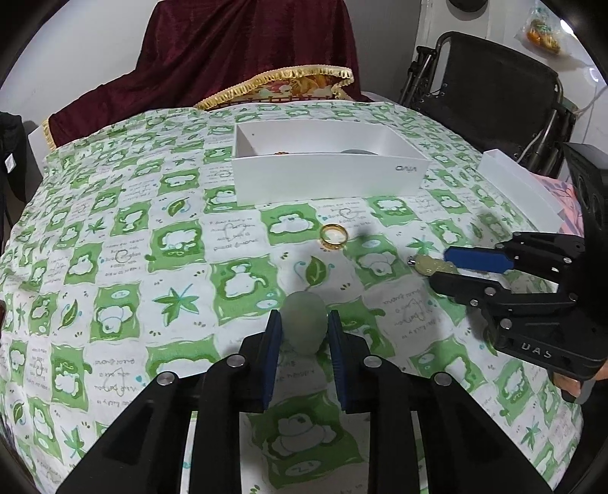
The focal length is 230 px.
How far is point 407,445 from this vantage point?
0.132 ft

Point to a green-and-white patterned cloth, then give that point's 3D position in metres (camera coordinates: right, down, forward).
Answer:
(114, 266), at (-0.146, 0.006, 0.135)

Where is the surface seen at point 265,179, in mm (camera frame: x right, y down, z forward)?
(-31, -64, 178)

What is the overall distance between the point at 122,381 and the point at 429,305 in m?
0.200

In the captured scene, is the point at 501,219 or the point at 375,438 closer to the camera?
the point at 375,438

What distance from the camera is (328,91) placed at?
0.460m

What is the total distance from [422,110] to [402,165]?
27.50 inches

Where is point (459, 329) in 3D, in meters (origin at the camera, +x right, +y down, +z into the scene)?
(0.105, 0.048, 0.128)

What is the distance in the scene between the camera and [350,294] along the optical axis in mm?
144

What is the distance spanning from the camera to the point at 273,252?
0.160 metres

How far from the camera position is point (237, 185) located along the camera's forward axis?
17.6 centimetres

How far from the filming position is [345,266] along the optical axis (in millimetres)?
158

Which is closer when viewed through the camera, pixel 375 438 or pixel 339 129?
pixel 375 438

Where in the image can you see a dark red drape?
(243, 49)

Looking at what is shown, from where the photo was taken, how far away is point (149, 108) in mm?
313

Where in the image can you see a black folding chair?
[490,91]

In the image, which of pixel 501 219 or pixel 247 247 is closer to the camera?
pixel 247 247

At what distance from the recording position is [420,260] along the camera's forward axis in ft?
0.539

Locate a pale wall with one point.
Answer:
(76, 46)

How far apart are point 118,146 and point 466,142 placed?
75.7 centimetres

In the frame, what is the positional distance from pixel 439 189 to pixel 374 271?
0.175 meters

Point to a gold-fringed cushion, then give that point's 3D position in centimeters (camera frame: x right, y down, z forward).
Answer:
[296,82], at (-1.7, -40.1, 42.1)
